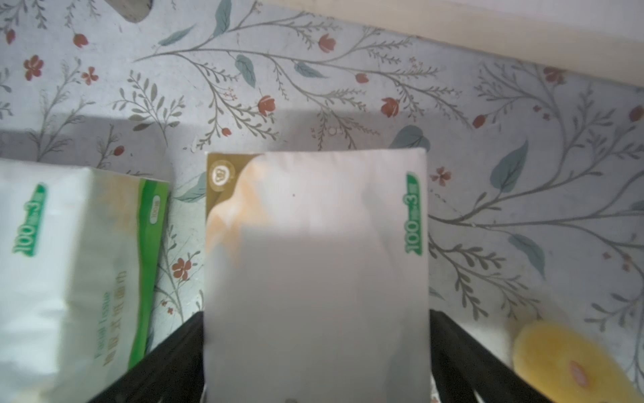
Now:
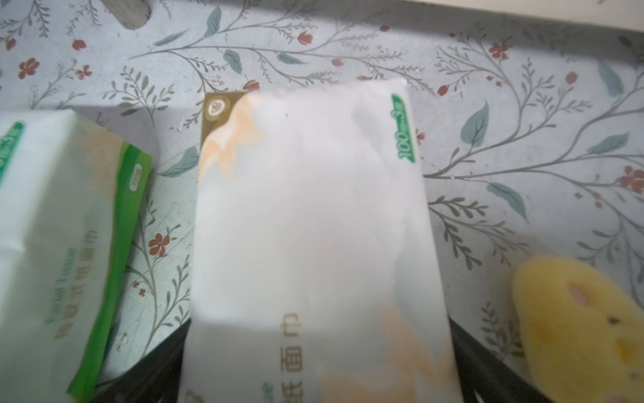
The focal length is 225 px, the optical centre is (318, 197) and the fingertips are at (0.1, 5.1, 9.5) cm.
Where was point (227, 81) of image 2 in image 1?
[240, 95]
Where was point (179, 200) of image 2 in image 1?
[197, 226]
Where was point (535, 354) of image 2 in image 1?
out of view
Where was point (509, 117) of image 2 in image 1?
[550, 159]
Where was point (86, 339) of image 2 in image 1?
[128, 358]
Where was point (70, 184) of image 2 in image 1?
[97, 237]
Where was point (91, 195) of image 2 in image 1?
[117, 240]
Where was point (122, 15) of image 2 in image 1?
[121, 8]
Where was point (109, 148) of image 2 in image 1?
[127, 192]
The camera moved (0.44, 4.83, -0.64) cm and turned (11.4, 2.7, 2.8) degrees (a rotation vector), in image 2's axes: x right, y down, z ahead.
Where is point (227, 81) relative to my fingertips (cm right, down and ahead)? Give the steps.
Match in image 1: (240, 95)
Lens distortion: small
With the camera's turn undone = (240, 95) rotated by (-11.4, -2.7, -2.8) degrees = (230, 148)
Disparity in y = 148 - 81 = 67 px
Pixels from centre = 148 - 197 = -49 px
Depth = (focal length × move down - pixels from centre × move ahead) / disparity = (225 × 4.83 - (-49) × (-0.64)) / 67 = (1086.75 - 31.36) / 67 = 1055.39 / 67 = 15.8 cm
Right of the camera ≈ -6.4 cm
Down from the camera ≈ -7.6 cm
From the fingertips = (right, down, depth) - fingertips = (-6.4, -7.6, 15.8) - (0.1, 5.1, 9.5) = (-6.5, -12.7, 6.3) cm
Between the fingers? no
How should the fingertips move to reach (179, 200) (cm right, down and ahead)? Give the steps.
Match in image 1: (197, 226)
Lens distortion: small
With the camera's turn undone = (197, 226) rotated by (-11.4, -2.7, -2.8) degrees = (179, 282)
Disparity in y = 282 - 200 = 82 px
Pixels from centre = 282 - 197 = 85 px
Depth = (focal length × move down - pixels from centre × move ahead) / disparity = (225 × 4.83 - 85 × (-0.64)) / 82 = (1086.75 - (-54.4)) / 82 = 1141.15 / 82 = 13.9 cm
Right of the camera = (x - centre x) × depth / focal length = (179 - 318) × 13.9 / 225 = -8.6 cm
Down from the camera = (y - centre y) × depth / focal length = (200 - 197) × 13.9 / 225 = 0.2 cm
From the fingertips = (right, down, depth) - fingertips = (-8.6, 0.2, 13.9) - (0.1, 5.1, 9.5) = (-8.7, -4.9, 4.4) cm
Between the fingers? no
